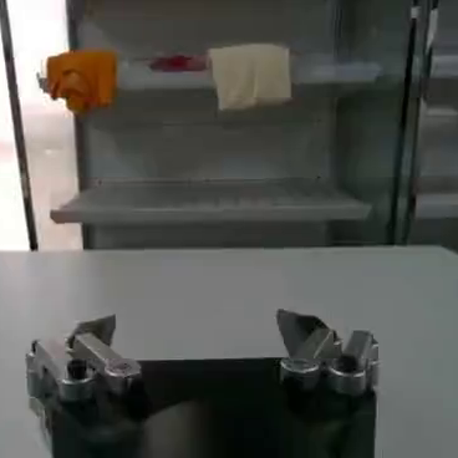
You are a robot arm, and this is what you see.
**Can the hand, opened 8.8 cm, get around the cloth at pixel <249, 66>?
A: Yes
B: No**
B: No

